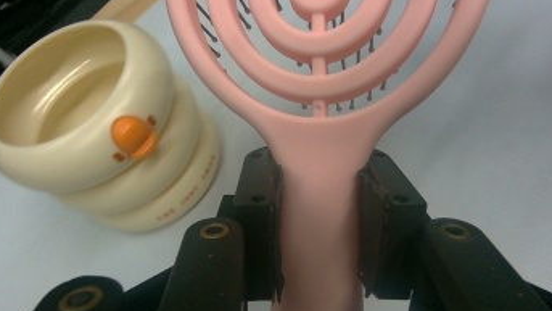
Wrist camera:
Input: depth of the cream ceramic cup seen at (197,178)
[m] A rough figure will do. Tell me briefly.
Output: From the lens, the cream ceramic cup seen at (197,178) is about 0.22 meters away.
